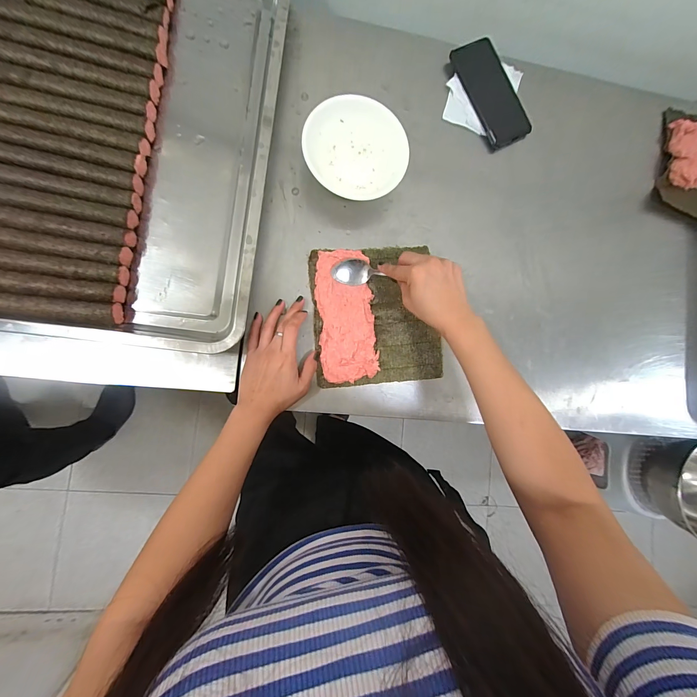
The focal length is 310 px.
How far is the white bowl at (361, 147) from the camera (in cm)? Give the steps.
Edge pixels: (301, 149), (409, 149)
Physical size across the line of sight ≈ 15.7 cm
Size in pixels = 409 - 301 = 108 px
Depth = focal length * physical size / size in pixels = 310 * 15.7 / 108 = 45.1 cm
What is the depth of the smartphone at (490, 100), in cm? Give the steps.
Edge pixels: (467, 43), (515, 142)
Physical size across the line of sight ≈ 17.8 cm
Size in pixels = sqrt((515 - 467)^2 + (142 - 43)^2) = 110 px
Depth = focal length * physical size / size in pixels = 310 * 17.8 / 110 = 50.2 cm
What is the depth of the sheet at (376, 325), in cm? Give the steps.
Edge pixels: (375, 248), (375, 384)
Physical size across the line of sight ≈ 19.7 cm
Size in pixels = 384 - 248 = 136 px
Depth = focal length * physical size / size in pixels = 310 * 19.7 / 136 = 44.9 cm
